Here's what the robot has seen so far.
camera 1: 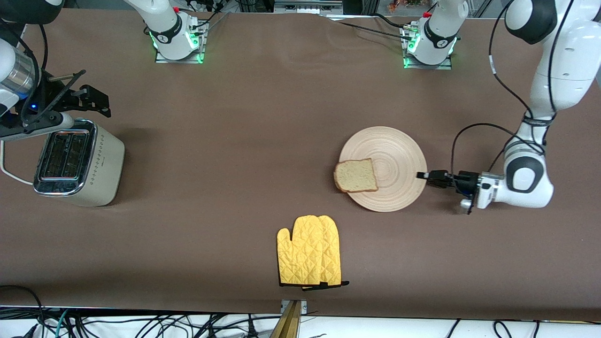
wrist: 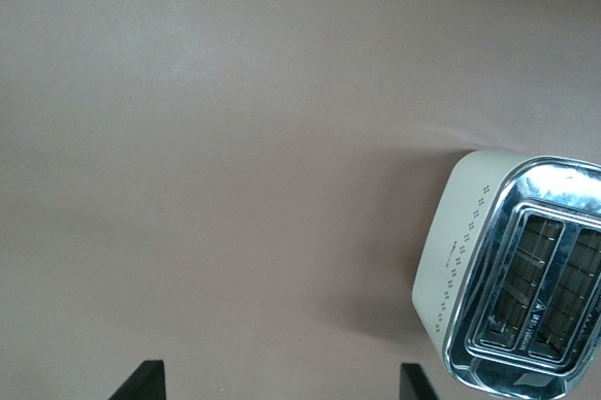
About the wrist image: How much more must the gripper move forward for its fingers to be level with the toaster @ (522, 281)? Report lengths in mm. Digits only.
238
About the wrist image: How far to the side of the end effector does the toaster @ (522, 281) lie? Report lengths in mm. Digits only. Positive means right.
227
